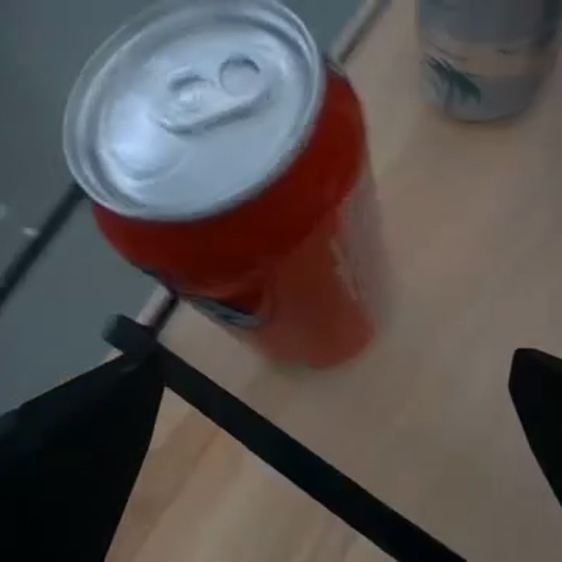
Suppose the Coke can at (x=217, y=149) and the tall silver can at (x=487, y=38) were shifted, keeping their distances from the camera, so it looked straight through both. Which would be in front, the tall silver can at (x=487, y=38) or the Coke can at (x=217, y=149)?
The Coke can.
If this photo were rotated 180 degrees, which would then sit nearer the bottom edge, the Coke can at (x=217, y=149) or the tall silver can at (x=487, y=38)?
The tall silver can.
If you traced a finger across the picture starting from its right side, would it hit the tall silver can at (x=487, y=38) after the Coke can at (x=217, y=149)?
No.
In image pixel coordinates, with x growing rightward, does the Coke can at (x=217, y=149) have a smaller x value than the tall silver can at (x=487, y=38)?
Yes.
